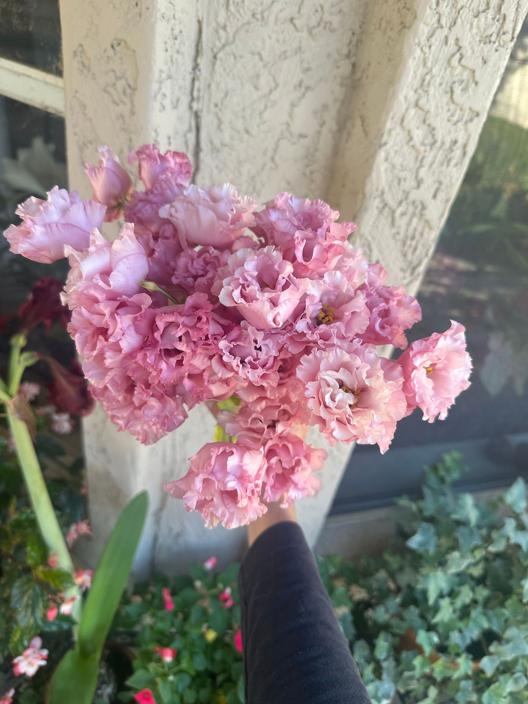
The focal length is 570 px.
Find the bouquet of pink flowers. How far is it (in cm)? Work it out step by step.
Pixel: (233, 327)
Edges: (22, 204), (445, 415)
Apparent size = sqrt((445 - 22)^2 + (415 - 204)^2) = 473 px
Real size ≈ 30.0 cm
Depth = focal length * real size / apparent size = 570 * 30.0 / 473 = 36.2 cm
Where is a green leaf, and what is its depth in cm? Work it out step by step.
Pixel: (111, 577)
Edges: (84, 656), (143, 491)
Apparent size = sqrt((143 - 84)^2 + (656 - 491)^2) = 175 px
Real size ≈ 21.3 cm
Depth = focal length * real size / apparent size = 570 * 21.3 / 175 = 69.4 cm
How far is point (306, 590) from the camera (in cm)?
49.7
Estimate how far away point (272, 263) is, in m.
0.351
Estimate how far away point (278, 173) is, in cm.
61.7
